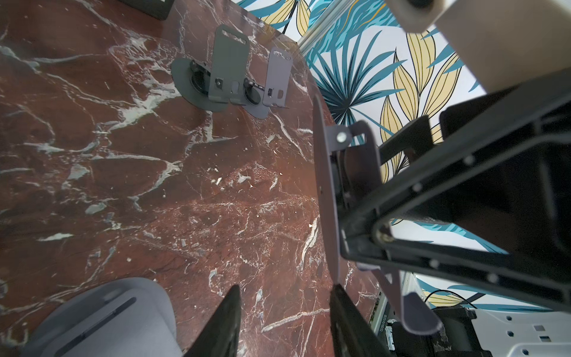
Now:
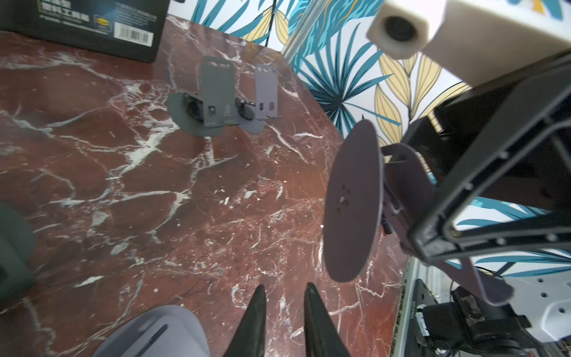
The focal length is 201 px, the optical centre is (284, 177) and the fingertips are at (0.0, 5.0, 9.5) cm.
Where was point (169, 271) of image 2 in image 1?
[146, 242]
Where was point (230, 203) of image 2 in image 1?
[221, 184]
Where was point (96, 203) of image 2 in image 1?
[77, 155]
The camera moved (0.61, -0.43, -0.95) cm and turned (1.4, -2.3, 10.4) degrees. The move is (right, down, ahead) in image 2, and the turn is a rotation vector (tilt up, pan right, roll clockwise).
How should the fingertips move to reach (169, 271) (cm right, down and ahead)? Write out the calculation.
In image 1: (146, 242)
Lens distortion: small
Corrected for the turn = (146, 242) rotated by (-1.4, 2.3, -10.4) degrees = (170, 269)
Parallax in y = 269 - 271 = -2 px, too small to triangulate
Depth ≈ 19.2 cm
Right of the camera ≈ -11.0 cm
Down from the camera ≈ 8.4 cm
Offset = (right, down, depth) - fingertips = (-11.0, 8.4, 19.2) - (0.0, 5.0, 9.5) = (-11.0, 3.4, 9.7) cm
Between the fingers? no
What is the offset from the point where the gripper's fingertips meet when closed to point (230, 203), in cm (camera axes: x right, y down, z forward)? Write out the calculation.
In image 1: (221, 184)
Lens distortion: small
Corrected for the turn = (221, 184) rotated by (-1.4, 2.3, -10.4) degrees = (232, 199)
Parallax in y = 199 - 203 = -4 px, too small to triangulate
Depth ≈ 27.1 cm
Right of the camera ≈ -7.4 cm
Down from the camera ≈ 3.2 cm
Offset = (right, down, depth) - fingertips = (-7.4, 3.2, 27.1) - (0.0, 5.0, 9.5) = (-7.4, -1.8, 17.6) cm
Between the fingers? no
